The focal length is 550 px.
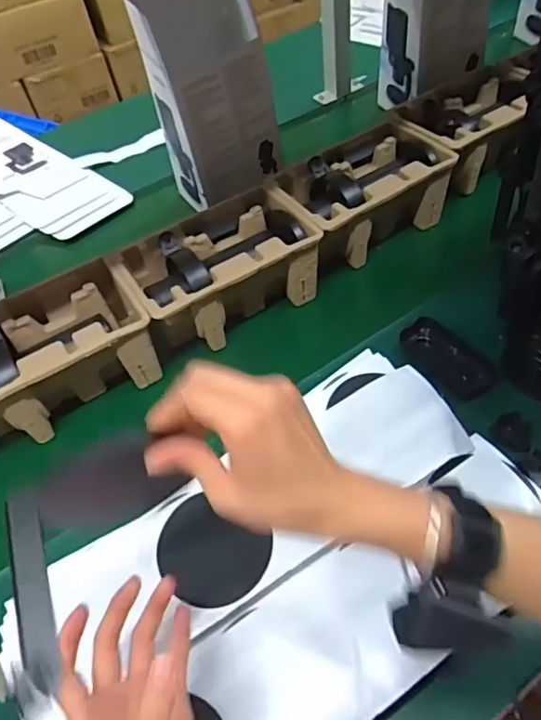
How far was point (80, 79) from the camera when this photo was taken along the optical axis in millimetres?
1719

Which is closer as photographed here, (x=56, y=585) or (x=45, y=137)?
(x=56, y=585)

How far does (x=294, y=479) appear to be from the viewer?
0.297 metres

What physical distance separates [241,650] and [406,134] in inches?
26.22

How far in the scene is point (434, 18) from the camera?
82.7 centimetres

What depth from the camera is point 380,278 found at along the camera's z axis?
2.456 ft

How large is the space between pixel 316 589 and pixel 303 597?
12 mm

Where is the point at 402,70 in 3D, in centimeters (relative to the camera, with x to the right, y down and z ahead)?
(22.5, -49.4, 91.5)

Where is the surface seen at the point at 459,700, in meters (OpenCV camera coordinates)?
(0.146, 0.263, 0.431)

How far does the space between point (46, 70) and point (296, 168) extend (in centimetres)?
130.8

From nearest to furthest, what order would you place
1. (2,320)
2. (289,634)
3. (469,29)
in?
1. (289,634)
2. (2,320)
3. (469,29)

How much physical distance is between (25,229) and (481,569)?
838 millimetres

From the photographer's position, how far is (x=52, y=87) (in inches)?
67.49

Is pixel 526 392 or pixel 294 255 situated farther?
pixel 294 255

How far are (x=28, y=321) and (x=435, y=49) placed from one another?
74.8cm

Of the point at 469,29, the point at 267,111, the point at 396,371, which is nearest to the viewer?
the point at 396,371

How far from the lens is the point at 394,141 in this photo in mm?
757

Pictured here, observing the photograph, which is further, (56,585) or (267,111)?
(267,111)

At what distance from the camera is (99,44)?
65.52 inches

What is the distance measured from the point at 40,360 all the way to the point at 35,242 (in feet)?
1.286

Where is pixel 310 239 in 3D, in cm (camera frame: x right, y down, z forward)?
(4.8, -14.2, 64.0)

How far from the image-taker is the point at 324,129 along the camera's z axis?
109.8cm

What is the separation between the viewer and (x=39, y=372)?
56.3 cm
